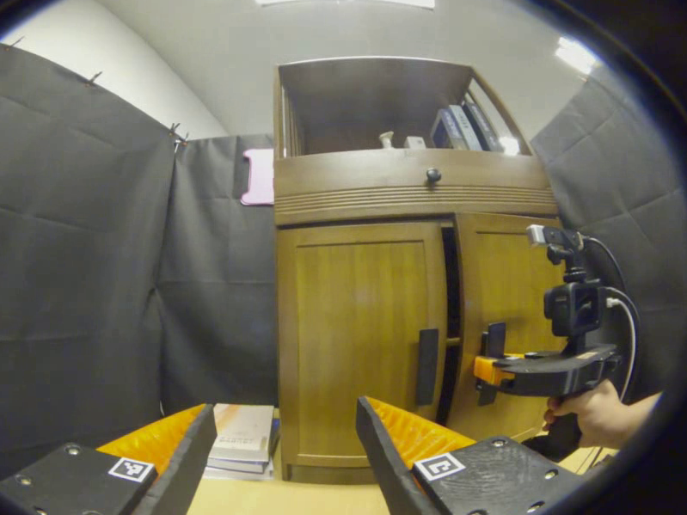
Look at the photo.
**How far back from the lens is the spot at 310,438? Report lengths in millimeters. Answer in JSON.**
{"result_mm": 329}

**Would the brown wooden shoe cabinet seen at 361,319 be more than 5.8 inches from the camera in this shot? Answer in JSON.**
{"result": true}

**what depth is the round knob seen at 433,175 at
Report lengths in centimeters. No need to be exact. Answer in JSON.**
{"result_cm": 38}

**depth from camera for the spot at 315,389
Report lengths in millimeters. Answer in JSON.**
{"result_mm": 339}

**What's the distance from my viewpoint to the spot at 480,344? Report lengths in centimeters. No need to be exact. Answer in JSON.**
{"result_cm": 35}

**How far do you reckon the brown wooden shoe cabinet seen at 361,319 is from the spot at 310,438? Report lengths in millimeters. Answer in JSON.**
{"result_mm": 228}

